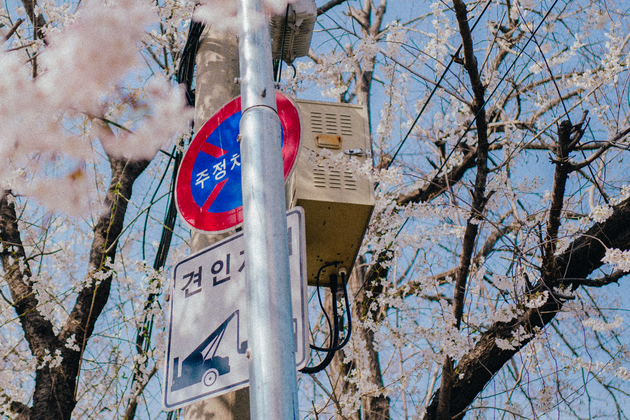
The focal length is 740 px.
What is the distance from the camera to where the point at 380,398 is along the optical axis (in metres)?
5.42

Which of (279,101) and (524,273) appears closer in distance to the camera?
(279,101)

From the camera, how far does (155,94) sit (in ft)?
17.0

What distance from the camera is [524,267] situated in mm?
3834

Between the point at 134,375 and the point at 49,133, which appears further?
the point at 134,375

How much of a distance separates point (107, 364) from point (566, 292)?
125 inches

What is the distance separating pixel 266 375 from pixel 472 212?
6.69 feet

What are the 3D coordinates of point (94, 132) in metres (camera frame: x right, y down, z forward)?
(-1.62, -0.57, 5.34)

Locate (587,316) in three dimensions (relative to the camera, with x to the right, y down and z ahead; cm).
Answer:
(163, 64, 469)

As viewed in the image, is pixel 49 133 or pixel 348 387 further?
pixel 348 387

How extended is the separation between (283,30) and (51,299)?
2365 mm

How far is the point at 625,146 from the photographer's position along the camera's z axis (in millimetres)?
4283

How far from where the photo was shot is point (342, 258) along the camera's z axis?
3.05 meters

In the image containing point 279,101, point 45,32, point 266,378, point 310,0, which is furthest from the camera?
point 45,32

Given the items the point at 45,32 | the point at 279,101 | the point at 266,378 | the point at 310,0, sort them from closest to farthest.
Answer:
1. the point at 266,378
2. the point at 279,101
3. the point at 310,0
4. the point at 45,32

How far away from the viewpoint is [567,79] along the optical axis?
611 cm

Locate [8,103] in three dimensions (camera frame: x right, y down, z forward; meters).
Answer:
(-1.86, -0.65, 4.36)

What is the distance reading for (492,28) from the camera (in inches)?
208

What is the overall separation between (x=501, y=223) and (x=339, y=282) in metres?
2.30

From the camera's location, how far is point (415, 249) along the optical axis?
5914mm

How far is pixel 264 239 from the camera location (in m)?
1.85

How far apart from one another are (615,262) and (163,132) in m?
2.93

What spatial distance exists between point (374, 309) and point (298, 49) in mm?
2446
